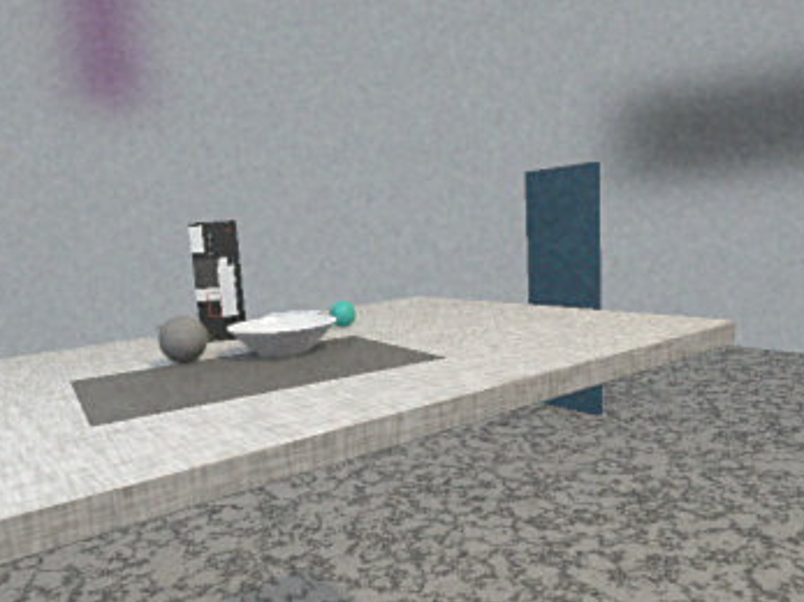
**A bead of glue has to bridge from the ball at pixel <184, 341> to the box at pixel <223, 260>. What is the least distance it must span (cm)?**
11.1 cm

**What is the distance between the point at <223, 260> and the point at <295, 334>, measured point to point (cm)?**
22.6 cm

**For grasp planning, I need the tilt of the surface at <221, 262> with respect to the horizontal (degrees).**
90 degrees

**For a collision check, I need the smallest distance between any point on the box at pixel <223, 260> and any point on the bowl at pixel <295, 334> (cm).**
7.5 cm

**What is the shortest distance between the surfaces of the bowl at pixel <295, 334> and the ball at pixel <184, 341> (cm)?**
2.5 cm

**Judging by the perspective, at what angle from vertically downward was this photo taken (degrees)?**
83 degrees

